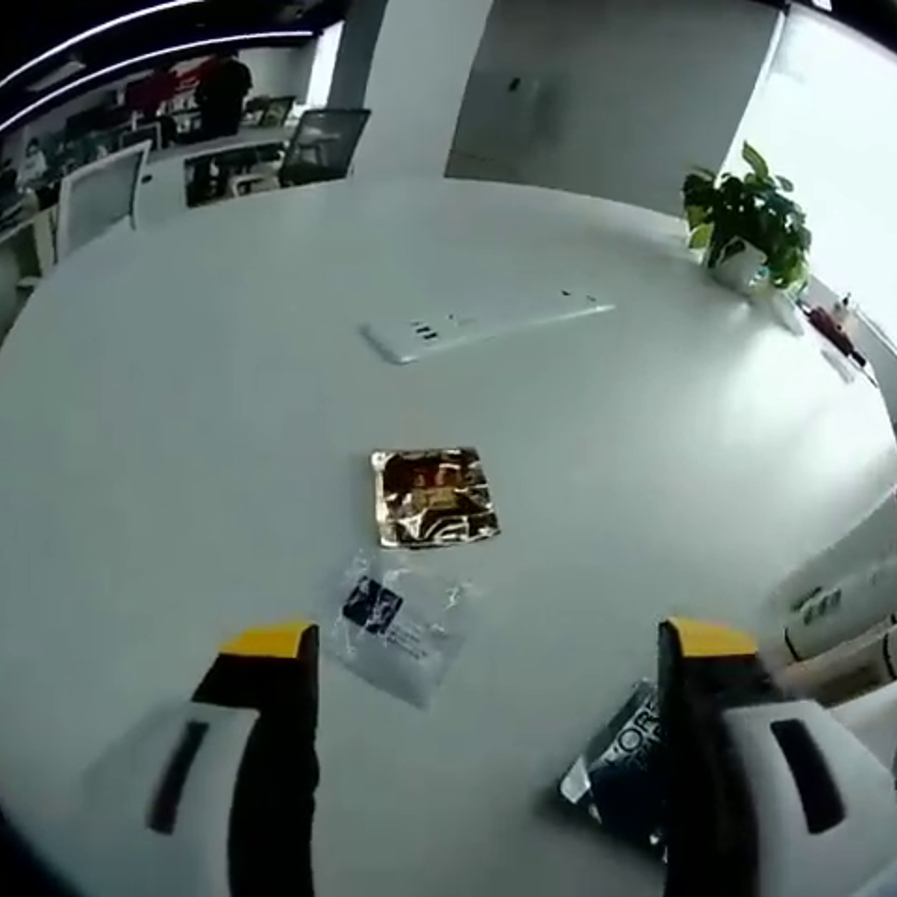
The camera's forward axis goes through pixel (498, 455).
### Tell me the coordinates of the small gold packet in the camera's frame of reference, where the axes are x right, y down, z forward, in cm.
(-3.1, 2.9, 20.5)

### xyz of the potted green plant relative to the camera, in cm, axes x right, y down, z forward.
(56.7, -48.6, 63.3)

